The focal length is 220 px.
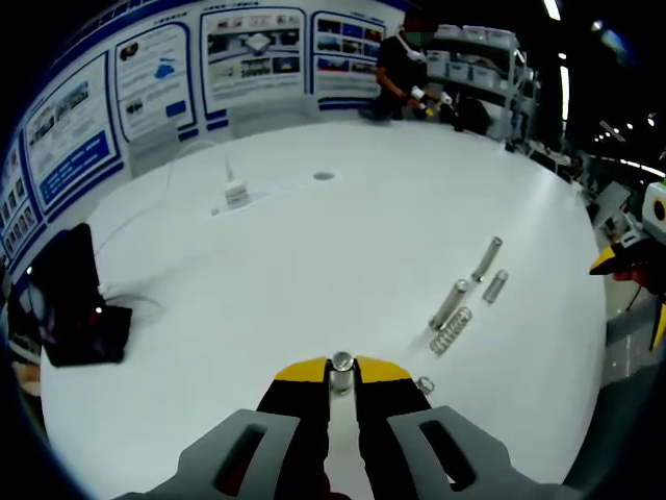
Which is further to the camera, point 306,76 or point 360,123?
point 306,76

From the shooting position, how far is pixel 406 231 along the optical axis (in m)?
0.28

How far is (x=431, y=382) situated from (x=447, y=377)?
16 millimetres

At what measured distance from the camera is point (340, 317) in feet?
0.62

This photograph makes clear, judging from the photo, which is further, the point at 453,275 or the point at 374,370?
the point at 453,275

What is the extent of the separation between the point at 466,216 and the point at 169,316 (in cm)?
43.9

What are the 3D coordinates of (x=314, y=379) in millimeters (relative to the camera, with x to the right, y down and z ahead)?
(-10, 54, 85)

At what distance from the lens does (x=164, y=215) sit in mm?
322

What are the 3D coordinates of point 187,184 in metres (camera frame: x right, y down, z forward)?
(-0.352, -0.167, 0.418)

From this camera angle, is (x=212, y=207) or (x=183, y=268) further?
(x=212, y=207)

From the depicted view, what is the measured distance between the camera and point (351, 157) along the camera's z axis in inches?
19.65

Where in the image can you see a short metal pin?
(340, 372)

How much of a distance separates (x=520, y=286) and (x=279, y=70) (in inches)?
85.81

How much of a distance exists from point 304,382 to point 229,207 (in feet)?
1.06

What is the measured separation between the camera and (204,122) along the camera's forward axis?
1.35m

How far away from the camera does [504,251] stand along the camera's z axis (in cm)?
25.8

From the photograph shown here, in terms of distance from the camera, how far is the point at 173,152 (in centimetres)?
115.4

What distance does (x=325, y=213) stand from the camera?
12.24 inches
